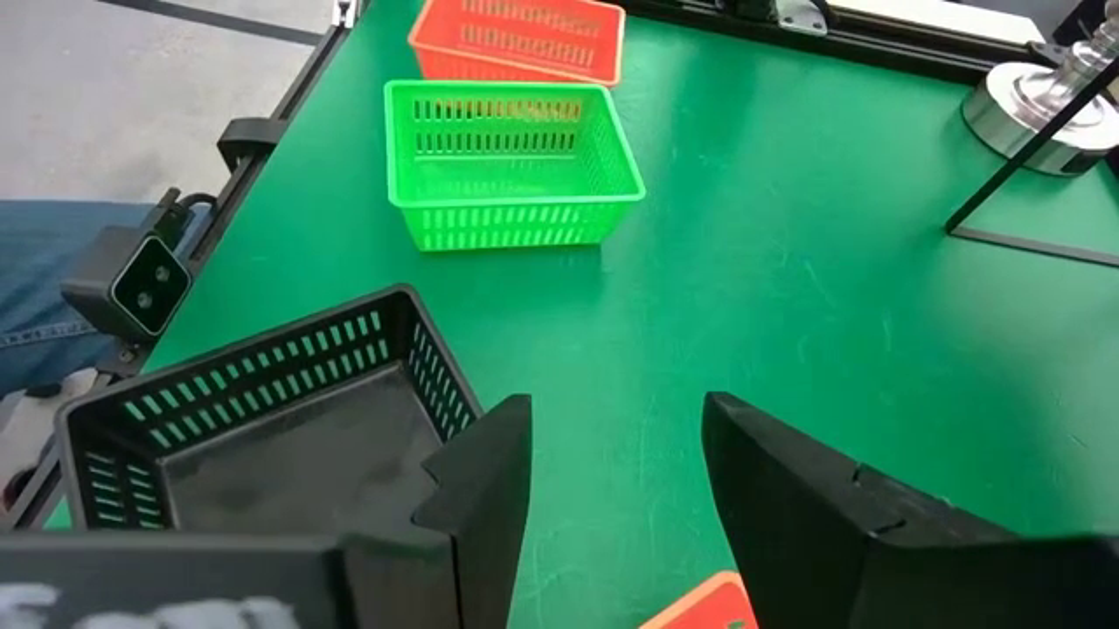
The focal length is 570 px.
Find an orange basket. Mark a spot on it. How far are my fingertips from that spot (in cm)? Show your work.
Where the fingertips would meet: at (617, 418), depth ≈ 10.9 cm
Orange basket: at (530, 44), depth ≈ 48.4 cm
Ahead = object depth - fingertip depth = 48.4 - 10.9 = 37.5 cm
Right of the fingertips ≈ -3.8 cm
Down from the fingertips ≈ -25.5 cm
Distance = sqrt(ahead^2 + right^2 + down^2) = sqrt(37.5^2 + (-3.8)^2 + (-25.5)^2) = 45.5 cm
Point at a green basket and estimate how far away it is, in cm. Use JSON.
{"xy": [514, 175], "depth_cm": 41.6}
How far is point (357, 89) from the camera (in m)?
0.45
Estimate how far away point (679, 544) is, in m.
0.29
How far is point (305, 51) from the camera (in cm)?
184.2
